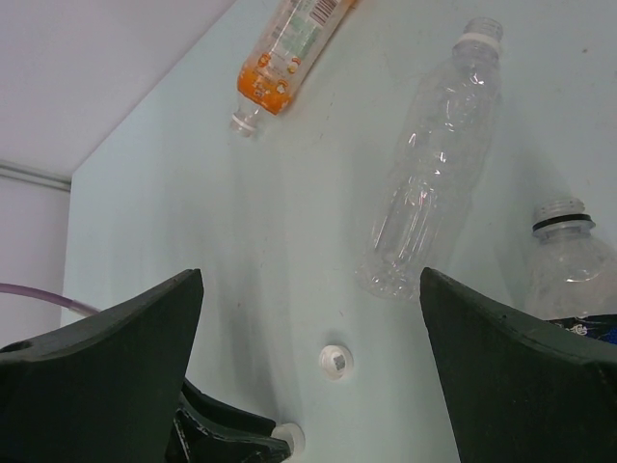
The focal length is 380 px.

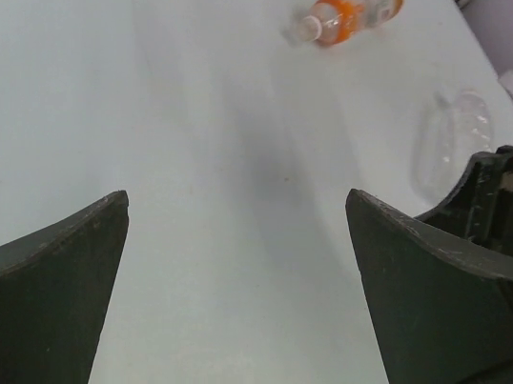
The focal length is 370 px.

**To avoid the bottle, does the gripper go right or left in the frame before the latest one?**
left

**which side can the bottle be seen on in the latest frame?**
right

